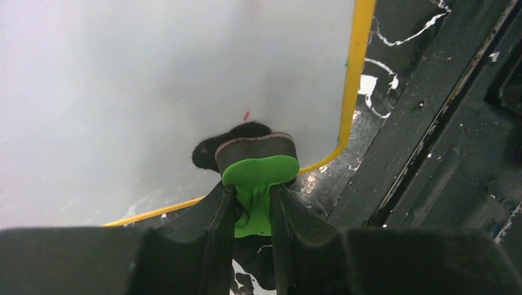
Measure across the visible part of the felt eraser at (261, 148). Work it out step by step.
Actual size ≈ 3.9 cm
Endpoints: (215, 159), (293, 142)
Size in the image = √((293 - 215)² + (159 - 142)²) = 80 px
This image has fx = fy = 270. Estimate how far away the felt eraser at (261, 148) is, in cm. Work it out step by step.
Distance = focal length · actual size / size in the image = 270 · 3.9 / 80 = 13.2 cm
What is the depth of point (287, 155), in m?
0.123
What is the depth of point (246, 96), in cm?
11.3
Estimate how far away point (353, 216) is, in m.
0.176
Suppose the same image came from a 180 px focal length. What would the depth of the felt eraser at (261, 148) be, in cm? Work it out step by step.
Distance = focal length · actual size / size in the image = 180 · 3.9 / 80 = 8.8 cm
